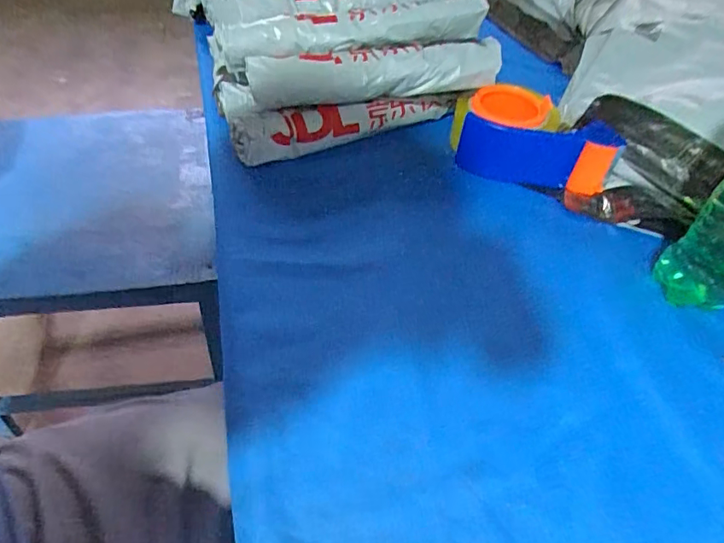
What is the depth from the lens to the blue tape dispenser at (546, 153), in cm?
51.6
